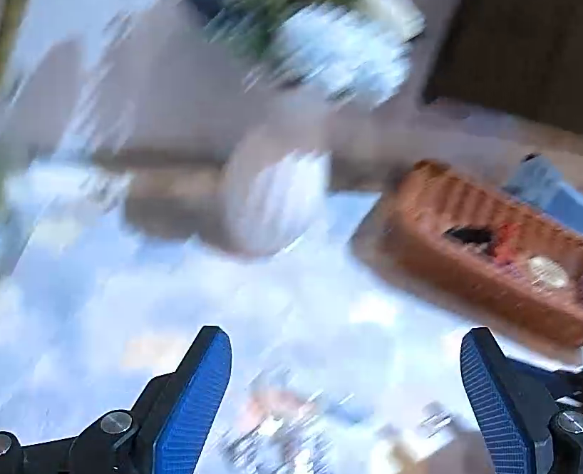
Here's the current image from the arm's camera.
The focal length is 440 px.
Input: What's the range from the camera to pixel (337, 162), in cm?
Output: Approx. 55.4 cm
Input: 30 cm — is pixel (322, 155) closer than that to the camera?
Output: No
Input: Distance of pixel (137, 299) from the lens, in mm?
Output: Approx. 332 mm
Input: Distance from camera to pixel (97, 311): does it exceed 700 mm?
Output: No
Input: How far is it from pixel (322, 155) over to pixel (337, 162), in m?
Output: Approx. 0.189 m
